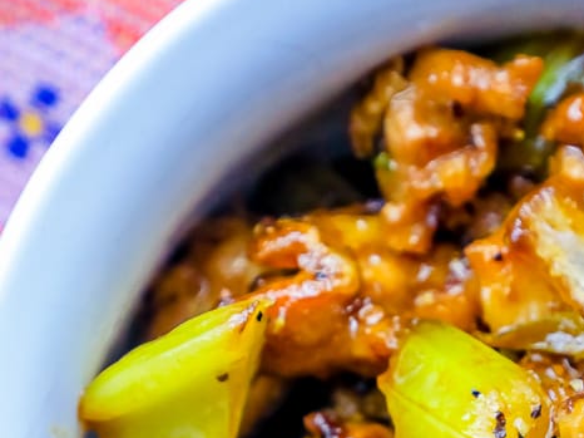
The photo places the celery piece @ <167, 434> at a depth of 24.8 cm.
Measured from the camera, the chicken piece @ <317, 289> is 24.9 cm away.
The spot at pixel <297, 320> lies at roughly 24.9 cm from the camera.
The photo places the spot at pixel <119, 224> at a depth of 24.6 cm.
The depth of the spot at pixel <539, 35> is 25.9 cm.
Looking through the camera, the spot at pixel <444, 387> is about 24.1 cm away.
